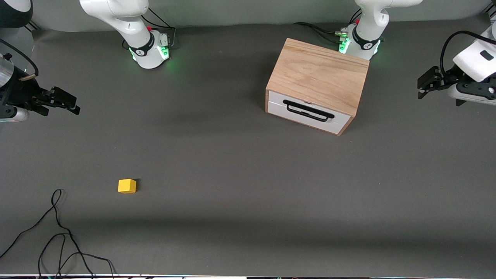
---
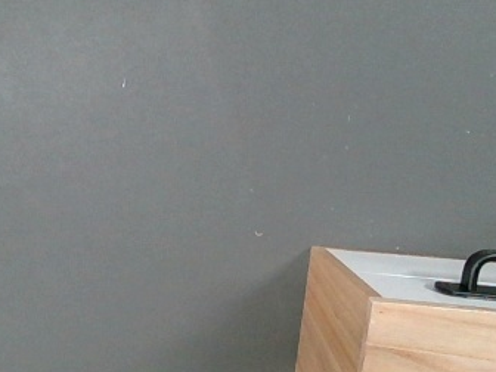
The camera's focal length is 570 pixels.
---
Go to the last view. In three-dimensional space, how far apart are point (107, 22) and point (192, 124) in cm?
Somewhere around 13.4 centimetres.

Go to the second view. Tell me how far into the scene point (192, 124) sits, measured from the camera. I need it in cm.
59.1 centimetres.

